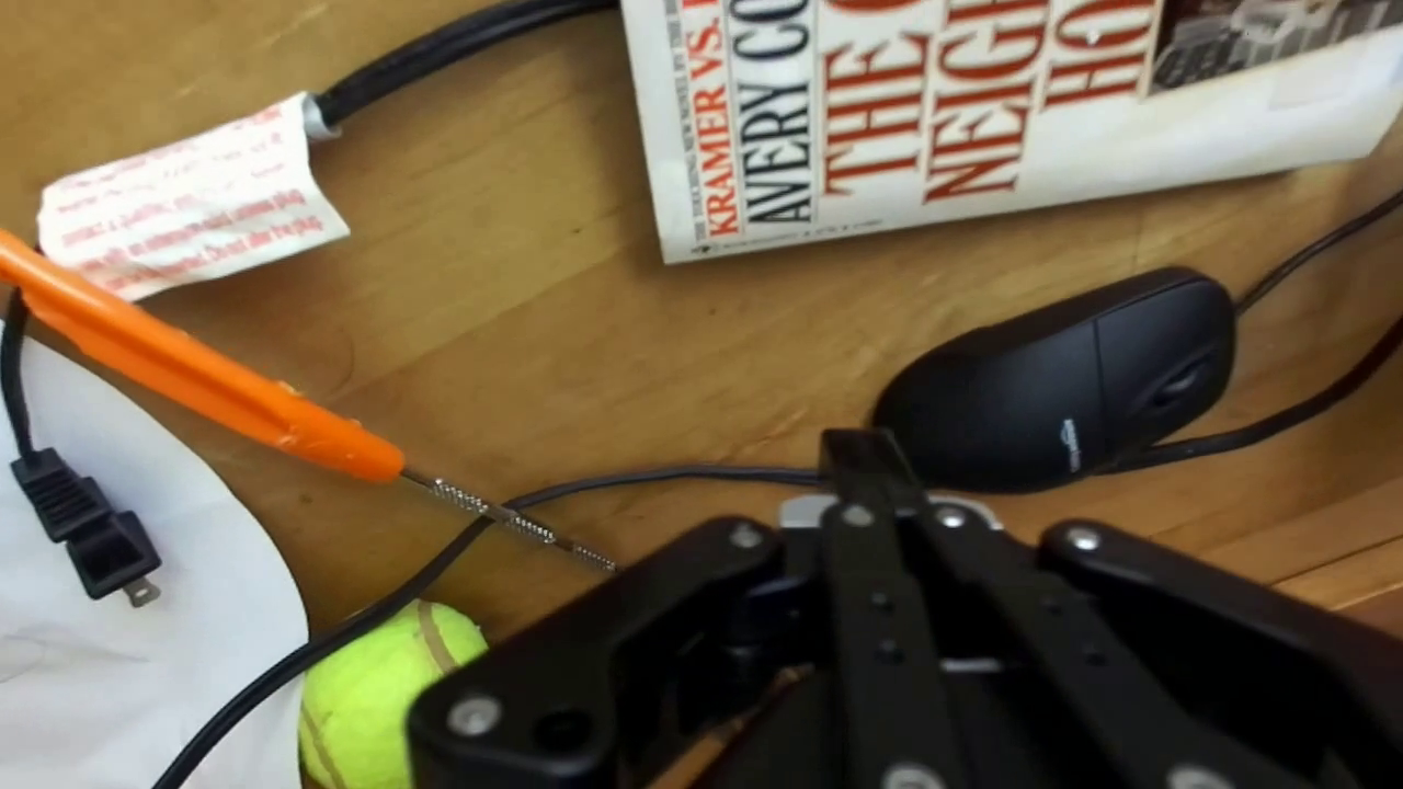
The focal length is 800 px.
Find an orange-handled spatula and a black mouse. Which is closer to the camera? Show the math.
Orange-handled spatula: pixel (196, 361), depth: about 18.6 cm
Black mouse: pixel (1052, 384), depth: about 22.1 cm
Depths: 18.6 < 22.1
Closer to the camera: orange-handled spatula
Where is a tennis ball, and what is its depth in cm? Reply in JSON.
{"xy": [384, 689], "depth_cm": 24.6}
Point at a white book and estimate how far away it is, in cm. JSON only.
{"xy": [965, 99], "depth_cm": 17.4}
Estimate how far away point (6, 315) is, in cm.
19.9
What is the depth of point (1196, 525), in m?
0.311
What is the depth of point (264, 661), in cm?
27.9
